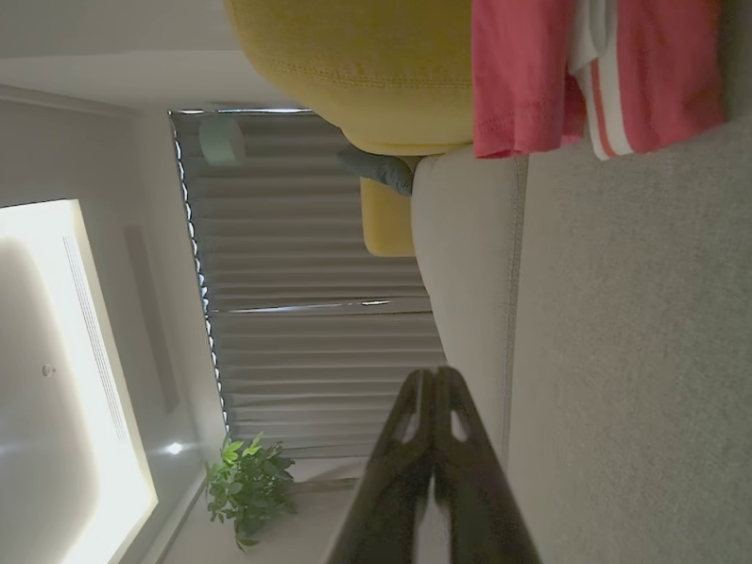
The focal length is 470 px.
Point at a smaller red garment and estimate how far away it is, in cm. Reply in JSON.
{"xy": [666, 104], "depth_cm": 14.8}
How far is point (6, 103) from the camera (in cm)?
219.0
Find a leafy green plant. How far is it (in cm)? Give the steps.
Location: (250, 480)
Edge pixels: (210, 516), (284, 458)
Span in pixels = sqrt((284 - 210)^2 + (516 - 458)^2) = 94 px
True span: about 73.5 cm
Depth = focal length * true span / span in pixels = 470 * 73.5 / 94 = 367.5 cm
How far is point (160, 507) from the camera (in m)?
3.725
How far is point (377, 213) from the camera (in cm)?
280.1
